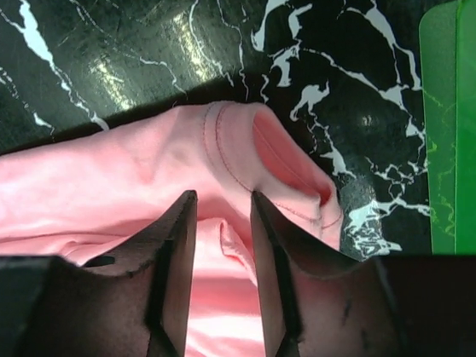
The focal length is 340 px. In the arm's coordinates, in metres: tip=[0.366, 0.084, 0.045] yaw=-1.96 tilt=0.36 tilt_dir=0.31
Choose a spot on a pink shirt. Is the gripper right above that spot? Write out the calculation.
Pink shirt: pixel (120, 179)
Going straight down, the gripper lands at: (226, 188)
Gap right in the picture ≈ -0.064 m
Gap up in the picture ≈ -0.015 m (measured parallel to the ground, though from here the point appears above the landing spot)
Picture right, in the arm's axes = (cos(yaw), sin(yaw)) = (cos(-1.96), sin(-1.96)) = (-0.379, -0.925)
Picture up, in the arm's axes = (-sin(yaw), cos(yaw)) = (0.925, -0.379)
Move = gap right × picture right + gap up × picture up = -0.064 × (-0.379, -0.925) + (-0.015) × (0.925, -0.379) = (0.010, 0.065) m
New position = tip + move = (0.366, 0.084) + (0.010, 0.065) = (0.376, 0.149) m
Length of the move = √(0.010² + 0.065²) = 0.066 m
Lined up (within 0.02 m)? 0.066 ≥ 0.02, so no
